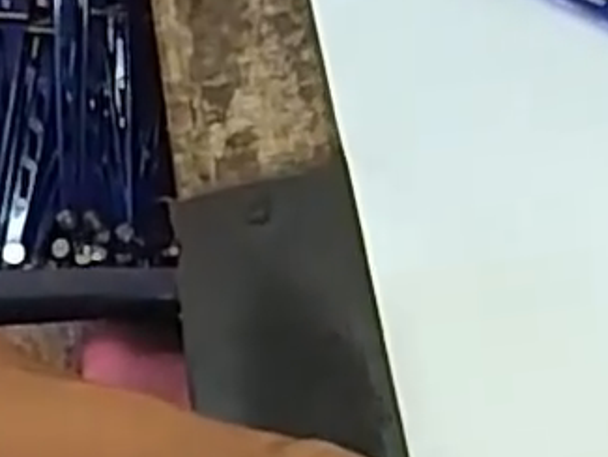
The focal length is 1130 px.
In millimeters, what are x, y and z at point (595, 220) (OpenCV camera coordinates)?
(87, -3, 331)

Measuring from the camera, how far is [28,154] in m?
0.472

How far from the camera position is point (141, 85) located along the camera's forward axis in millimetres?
468

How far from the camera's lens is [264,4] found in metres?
0.355

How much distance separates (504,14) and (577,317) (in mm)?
96

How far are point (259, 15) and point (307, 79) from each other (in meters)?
0.026

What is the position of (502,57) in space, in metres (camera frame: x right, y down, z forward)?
(0.061, -0.052, 0.343)

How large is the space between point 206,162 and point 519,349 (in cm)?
10.8

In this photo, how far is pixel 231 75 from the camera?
1.142 feet

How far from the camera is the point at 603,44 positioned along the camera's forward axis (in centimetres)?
34.1

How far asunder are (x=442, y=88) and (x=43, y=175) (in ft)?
0.646

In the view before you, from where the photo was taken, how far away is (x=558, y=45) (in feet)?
1.123

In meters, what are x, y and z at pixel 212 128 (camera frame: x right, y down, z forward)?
(-0.027, -0.030, 0.343)

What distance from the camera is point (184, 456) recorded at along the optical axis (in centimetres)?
26.4

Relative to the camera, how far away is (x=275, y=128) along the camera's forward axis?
34.1 cm

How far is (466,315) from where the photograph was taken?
330mm

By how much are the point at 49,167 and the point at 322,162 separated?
17.7cm
